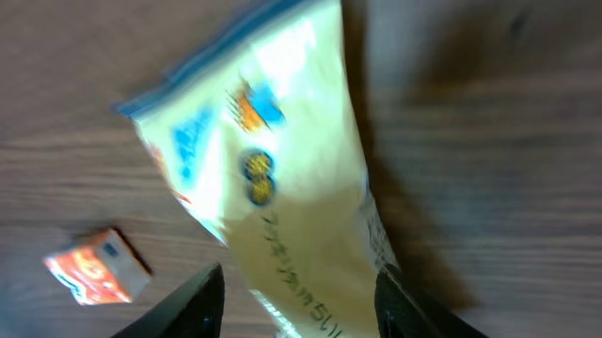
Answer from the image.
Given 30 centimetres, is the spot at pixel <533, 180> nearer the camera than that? yep
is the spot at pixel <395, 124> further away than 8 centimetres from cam yep
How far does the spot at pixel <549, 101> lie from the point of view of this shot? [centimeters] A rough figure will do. 11 centimetres
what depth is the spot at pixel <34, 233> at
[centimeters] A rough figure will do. 28 centimetres
